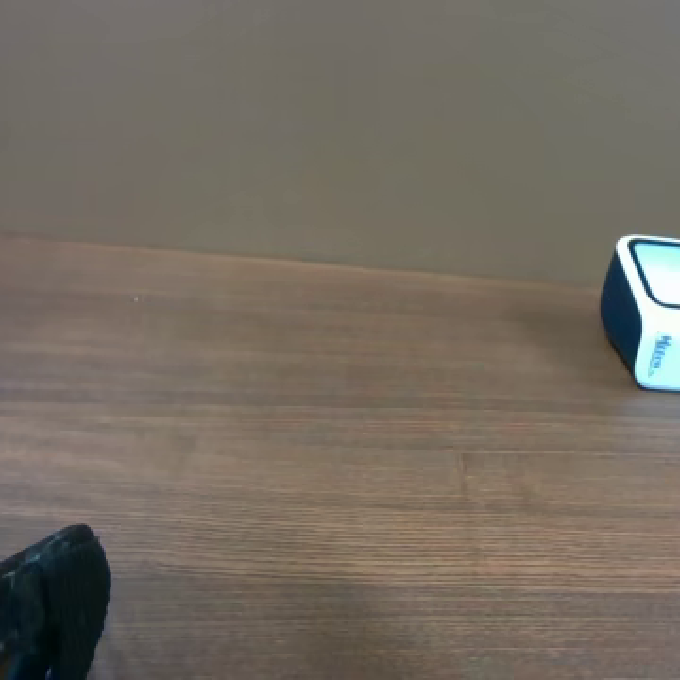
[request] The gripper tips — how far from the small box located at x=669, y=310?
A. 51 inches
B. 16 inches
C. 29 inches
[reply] B
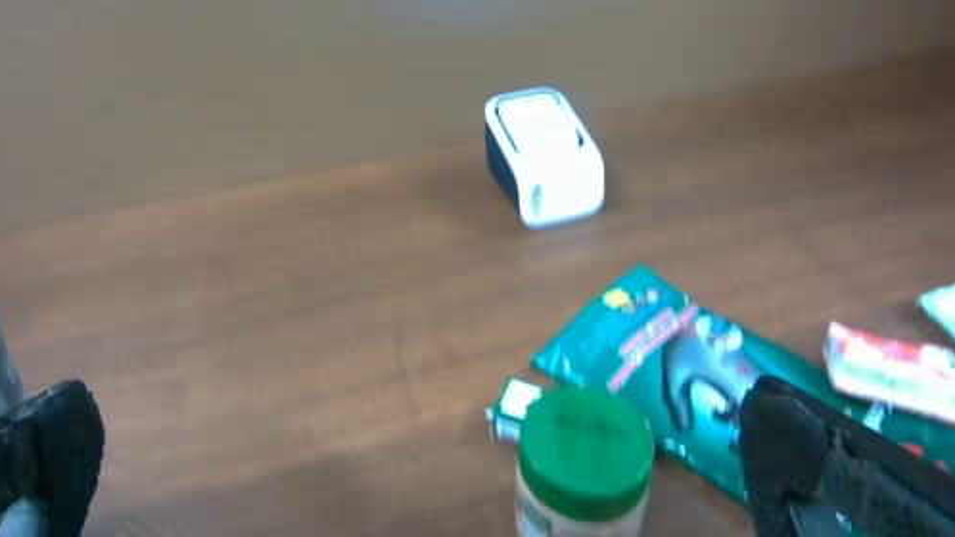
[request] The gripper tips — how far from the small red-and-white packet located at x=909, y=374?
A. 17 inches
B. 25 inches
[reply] A
